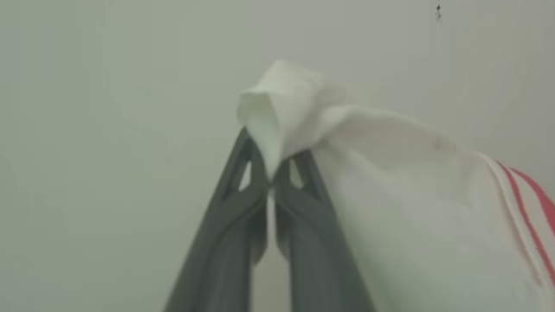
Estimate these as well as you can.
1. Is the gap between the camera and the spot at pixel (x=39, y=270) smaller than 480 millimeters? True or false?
True
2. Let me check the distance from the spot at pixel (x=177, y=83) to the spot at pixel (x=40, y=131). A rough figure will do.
Around 108 millimeters, point to point.
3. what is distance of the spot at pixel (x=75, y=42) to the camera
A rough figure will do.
It's roughly 336 millimeters from the lens.
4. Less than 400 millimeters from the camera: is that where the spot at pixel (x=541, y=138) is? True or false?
True
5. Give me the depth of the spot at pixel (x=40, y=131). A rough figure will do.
It's roughly 319 millimeters from the lens.
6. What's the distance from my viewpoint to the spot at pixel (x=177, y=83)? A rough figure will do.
Maybe 318 millimeters.
